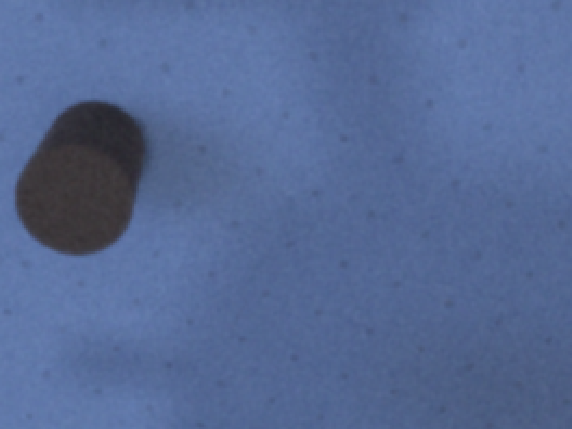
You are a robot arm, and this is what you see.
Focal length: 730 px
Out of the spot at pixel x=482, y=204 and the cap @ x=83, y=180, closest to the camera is the cap @ x=83, y=180.
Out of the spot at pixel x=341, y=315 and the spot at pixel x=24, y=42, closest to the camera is the spot at pixel x=24, y=42.
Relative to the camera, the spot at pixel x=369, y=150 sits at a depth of 5.1 inches.
